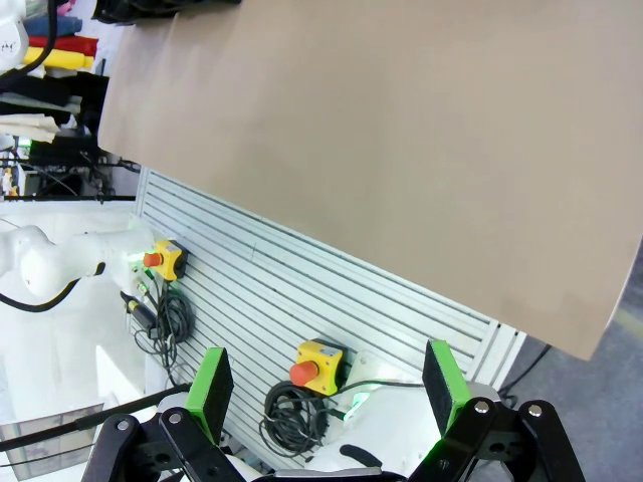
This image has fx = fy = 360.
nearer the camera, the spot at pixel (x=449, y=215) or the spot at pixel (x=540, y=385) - The spot at pixel (x=449, y=215).
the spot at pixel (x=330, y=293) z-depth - 65.7 cm.
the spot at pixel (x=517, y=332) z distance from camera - 47.7 cm.
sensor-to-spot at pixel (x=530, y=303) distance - 35.2 cm.
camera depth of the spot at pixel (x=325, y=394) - 61.0 cm.
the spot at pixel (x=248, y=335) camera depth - 78.7 cm.
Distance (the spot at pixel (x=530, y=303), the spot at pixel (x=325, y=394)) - 39.3 cm.
